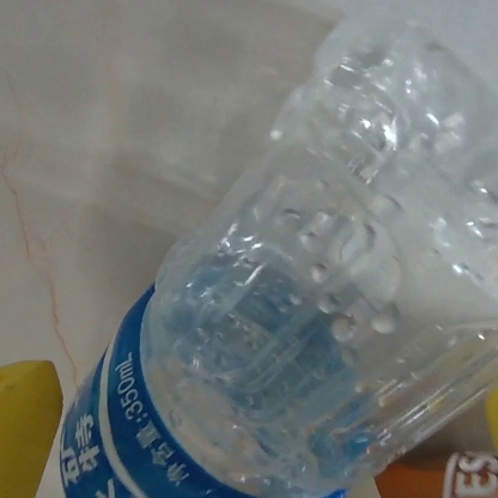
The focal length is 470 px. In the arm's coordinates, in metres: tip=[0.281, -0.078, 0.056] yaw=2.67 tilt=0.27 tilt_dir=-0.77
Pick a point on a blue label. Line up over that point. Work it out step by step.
Blue label: at (120, 454)
Going straight down, the gripper lands at: (275, 386)
Gap right in the image ≈ -0.026 m
Gap up in the image ≈ -0.009 m
Image right, in the arm's axes = (cos(yaw), sin(yaw)) = (cos(2.67), sin(2.67)) = (-0.891, 0.454)
Image up, in the arm's axes = (-sin(yaw), cos(yaw)) = (-0.454, -0.891)
Move = gap right * image right + gap up * image up = -0.026 * (-0.891, 0.454) + (-0.009) * (-0.454, -0.891) = (0.027, -0.004) m
Target = tip + move = (0.281, -0.078) + (0.027, -0.004) = (0.308, -0.082) m
Distance to move = sqrt(0.027^2 + (-0.004)^2) = 0.027 m
Lined up before the move (within 0.02 m)? 0.027 >= 0.02, so no
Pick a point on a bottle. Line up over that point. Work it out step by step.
Bottle: at (412, 241)
Going straight down, the gripper lands at: (275, 386)
Gap right in the image ≈ 0.023 m
Gap up in the image ≈ 0.027 m
Image right, in the arm's axes = (cos(yaw), sin(yaw)) = (cos(2.67), sin(2.67)) = (-0.891, 0.454)
Image up, in the arm's axes = (-sin(yaw), cos(yaw)) = (-0.454, -0.891)
Move = gap right * image right + gap up * image up = 0.023 * (-0.891, 0.454) + 0.027 * (-0.454, -0.891) = (-0.033, -0.014) m
Target = tip + move = (0.281, -0.078) + (-0.033, -0.014) = (0.248, -0.092) m
Distance to move = sqrt((-0.033)^2 + (-0.014)^2) = 0.036 m
Lined up before the move (within 0.02 m)? 0.036 >= 0.02, so no
